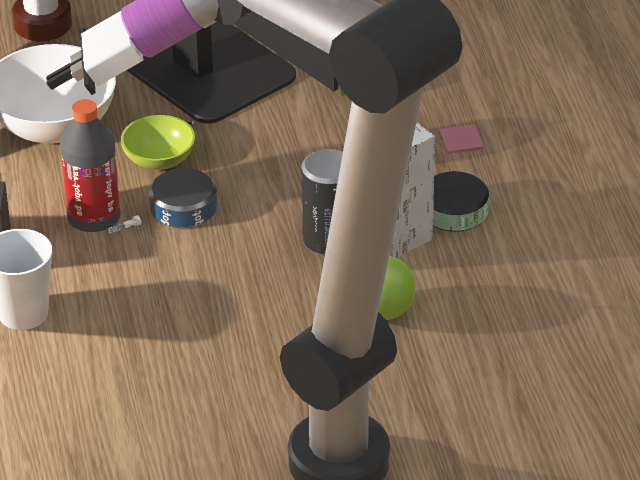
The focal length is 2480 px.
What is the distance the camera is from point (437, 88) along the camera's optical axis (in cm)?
331.9

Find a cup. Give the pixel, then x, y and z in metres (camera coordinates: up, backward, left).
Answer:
(24, 278), at (-0.045, -2.892, 0.345)

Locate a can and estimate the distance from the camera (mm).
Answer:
[183,198], 3090 mm

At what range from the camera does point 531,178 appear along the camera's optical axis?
3170mm

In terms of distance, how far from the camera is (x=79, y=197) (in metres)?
3.063

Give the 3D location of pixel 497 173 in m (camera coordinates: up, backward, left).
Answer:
(0.085, -3.179, -0.228)

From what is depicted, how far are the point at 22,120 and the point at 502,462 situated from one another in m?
0.804

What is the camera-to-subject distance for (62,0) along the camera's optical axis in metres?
3.423

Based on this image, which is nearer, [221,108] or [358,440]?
[358,440]

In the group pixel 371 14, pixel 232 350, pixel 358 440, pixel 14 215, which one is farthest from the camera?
pixel 14 215

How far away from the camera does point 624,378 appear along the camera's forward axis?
2.885 m

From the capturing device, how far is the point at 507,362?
2907 mm

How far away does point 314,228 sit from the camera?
303.0 centimetres

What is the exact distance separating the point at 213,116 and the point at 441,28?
0.962 meters

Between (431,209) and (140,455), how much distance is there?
506 mm

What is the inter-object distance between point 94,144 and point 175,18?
327 millimetres

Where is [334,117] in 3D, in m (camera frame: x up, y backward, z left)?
(0.162, -3.272, -0.019)

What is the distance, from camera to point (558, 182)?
10.379ft

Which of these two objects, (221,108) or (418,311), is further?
(221,108)
